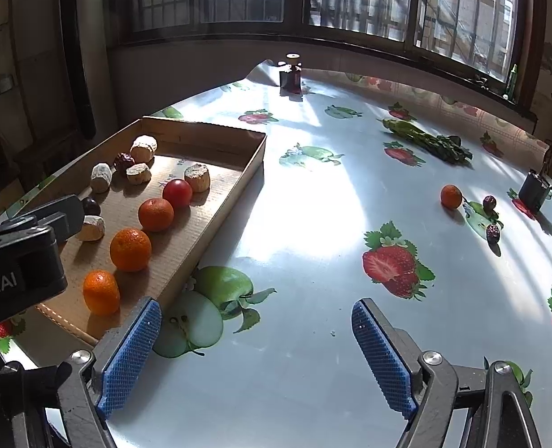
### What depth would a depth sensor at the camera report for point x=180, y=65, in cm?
143.2cm

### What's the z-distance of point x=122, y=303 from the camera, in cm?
18.1cm

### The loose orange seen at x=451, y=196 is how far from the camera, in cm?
29.9cm

